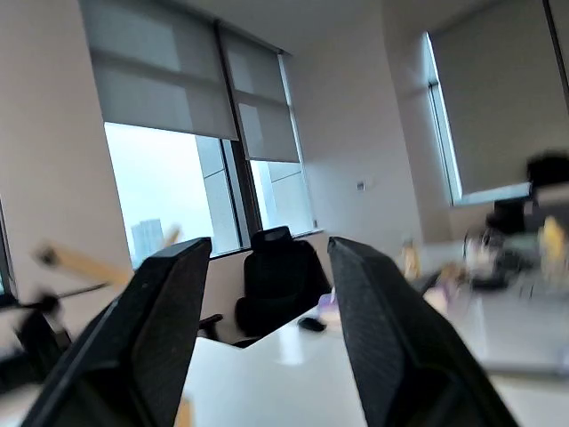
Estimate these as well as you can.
distance camera to the spot at <172, 332>	7 centimeters
camera depth of the spot at <300, 344>	77 centimeters
viewer distance to the spot at <506, 410>	4 centimeters
the spot at <356, 377> z distance from camera	8 centimeters
sensor-to-spot at <181, 361> distance	7 centimeters
the spot at <181, 361> → the spot at <224, 348> length	85 centimeters
range to the spot at <224, 348>	85 centimeters
the spot at <18, 363> range from camera	23 centimeters
